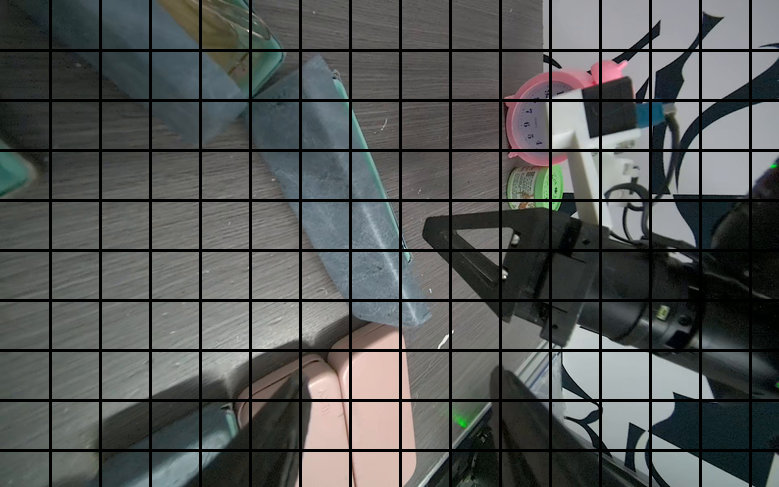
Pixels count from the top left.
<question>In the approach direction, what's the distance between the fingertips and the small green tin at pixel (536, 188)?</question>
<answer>0.291m.</answer>
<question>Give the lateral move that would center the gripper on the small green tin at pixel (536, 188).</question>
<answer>Right by 0.192m.</answer>
